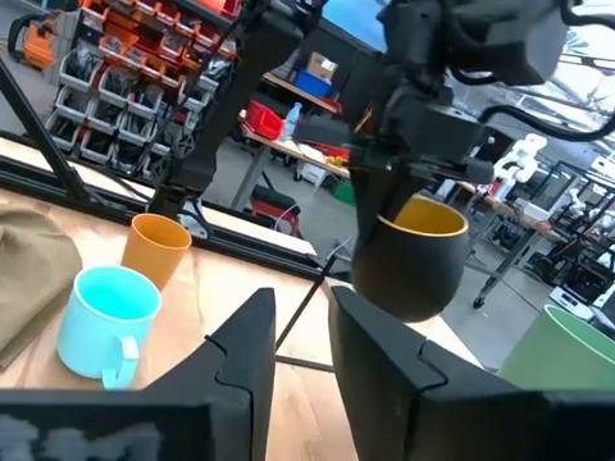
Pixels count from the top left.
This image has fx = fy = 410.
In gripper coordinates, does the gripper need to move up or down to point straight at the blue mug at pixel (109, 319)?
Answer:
Down
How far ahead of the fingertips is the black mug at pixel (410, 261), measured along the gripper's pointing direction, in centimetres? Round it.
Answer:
24 cm
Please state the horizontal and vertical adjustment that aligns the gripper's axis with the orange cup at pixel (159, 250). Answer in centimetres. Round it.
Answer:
Left by 13 cm, then down by 14 cm
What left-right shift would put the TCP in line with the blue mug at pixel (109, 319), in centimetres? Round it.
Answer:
Left by 15 cm
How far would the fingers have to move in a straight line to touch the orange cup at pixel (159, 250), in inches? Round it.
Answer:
16 in
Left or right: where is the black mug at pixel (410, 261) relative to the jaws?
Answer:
Right
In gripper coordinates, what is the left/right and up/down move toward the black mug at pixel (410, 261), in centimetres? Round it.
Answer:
Right by 12 cm, then down by 10 cm
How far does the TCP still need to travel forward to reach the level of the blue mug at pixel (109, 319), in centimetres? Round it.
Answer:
22 cm
